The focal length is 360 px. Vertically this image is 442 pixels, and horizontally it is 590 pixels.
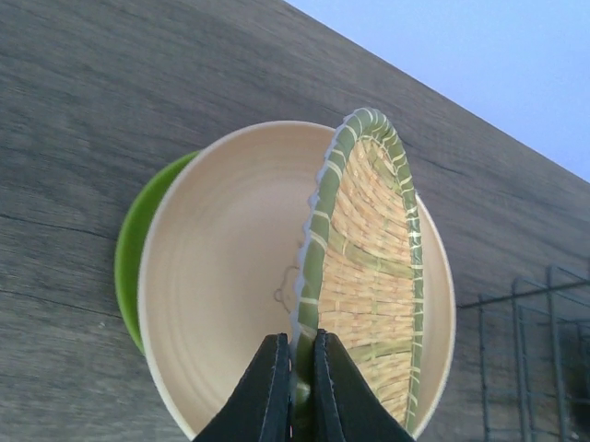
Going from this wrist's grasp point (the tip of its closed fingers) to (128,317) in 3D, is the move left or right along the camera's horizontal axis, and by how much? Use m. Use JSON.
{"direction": "left", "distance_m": 0.084}

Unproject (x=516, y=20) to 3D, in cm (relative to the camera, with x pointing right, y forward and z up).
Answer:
(18.0, 29.5, 16.8)

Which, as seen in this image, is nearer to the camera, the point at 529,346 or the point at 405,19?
the point at 405,19

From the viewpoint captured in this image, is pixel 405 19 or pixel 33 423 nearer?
pixel 33 423

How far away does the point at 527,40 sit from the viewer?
0.311 meters

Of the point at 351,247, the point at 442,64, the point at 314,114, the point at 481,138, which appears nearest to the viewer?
the point at 351,247

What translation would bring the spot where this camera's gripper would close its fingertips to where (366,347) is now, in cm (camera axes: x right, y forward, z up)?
(2.9, 6.0, -1.9)

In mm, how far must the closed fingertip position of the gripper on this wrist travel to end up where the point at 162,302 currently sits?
103

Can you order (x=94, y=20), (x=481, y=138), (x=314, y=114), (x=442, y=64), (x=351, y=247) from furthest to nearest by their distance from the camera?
1. (x=481, y=138)
2. (x=442, y=64)
3. (x=314, y=114)
4. (x=94, y=20)
5. (x=351, y=247)

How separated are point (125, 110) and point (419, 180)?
0.818ft

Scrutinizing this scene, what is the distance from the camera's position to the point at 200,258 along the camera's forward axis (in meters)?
0.192

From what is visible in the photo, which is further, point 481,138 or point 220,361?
point 481,138

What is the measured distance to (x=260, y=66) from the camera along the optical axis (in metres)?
0.275

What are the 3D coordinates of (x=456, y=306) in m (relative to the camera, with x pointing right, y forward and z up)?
(0.140, 0.318, -0.073)

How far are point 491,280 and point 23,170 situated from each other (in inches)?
15.07

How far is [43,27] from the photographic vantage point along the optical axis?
20.4cm

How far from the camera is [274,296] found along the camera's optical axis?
0.694 ft

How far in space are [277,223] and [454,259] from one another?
0.195 metres

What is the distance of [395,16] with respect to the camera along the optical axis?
30.7 centimetres

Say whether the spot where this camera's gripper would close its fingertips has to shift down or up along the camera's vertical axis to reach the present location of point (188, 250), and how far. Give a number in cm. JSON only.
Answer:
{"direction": "up", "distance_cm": 2.1}

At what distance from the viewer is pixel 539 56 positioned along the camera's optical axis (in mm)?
325

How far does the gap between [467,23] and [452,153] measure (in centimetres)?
12.0

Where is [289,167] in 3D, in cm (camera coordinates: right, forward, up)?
(-0.6, 22.1, 3.5)

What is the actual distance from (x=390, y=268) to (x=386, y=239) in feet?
0.043

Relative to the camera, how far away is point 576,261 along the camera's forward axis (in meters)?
0.451

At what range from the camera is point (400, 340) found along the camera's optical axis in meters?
0.162

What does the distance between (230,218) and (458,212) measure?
24.5 cm
